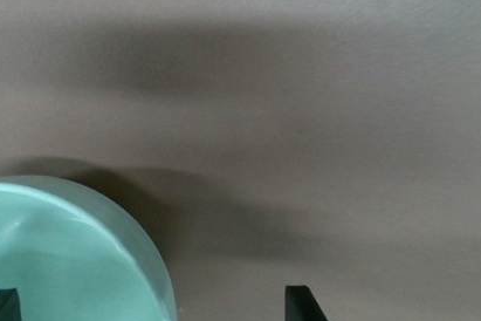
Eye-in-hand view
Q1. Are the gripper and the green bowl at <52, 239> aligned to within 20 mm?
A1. no

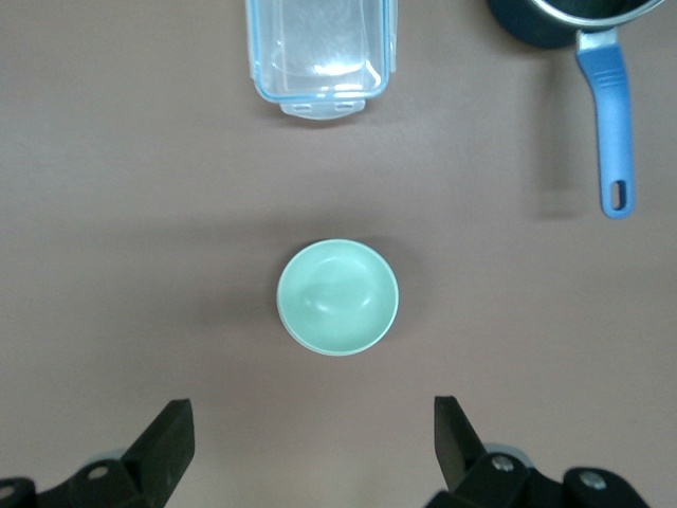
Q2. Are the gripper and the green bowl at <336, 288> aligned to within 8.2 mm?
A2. no

